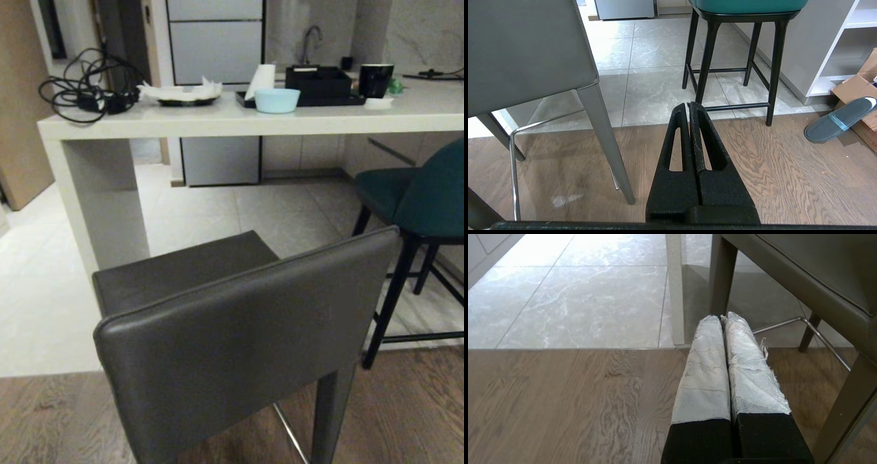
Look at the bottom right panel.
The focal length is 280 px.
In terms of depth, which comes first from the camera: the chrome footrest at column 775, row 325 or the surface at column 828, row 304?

surface at column 828, row 304

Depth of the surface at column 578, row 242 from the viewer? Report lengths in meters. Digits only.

1.631

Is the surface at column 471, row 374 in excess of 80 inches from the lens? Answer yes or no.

No

